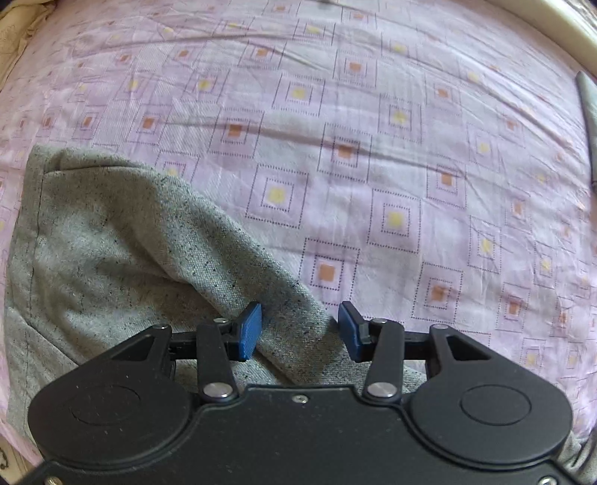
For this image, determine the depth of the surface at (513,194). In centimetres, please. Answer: 18.4
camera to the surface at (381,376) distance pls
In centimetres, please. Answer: 6.5
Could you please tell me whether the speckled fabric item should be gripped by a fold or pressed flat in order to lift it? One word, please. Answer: Fold
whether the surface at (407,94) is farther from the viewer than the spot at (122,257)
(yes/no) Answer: yes
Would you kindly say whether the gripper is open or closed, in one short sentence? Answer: The gripper is open.
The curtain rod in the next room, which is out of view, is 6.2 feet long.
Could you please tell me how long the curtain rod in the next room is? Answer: 6.2 feet
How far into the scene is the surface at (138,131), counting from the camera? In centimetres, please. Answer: 18.6
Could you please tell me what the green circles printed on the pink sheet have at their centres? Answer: They're squares, not green circles.
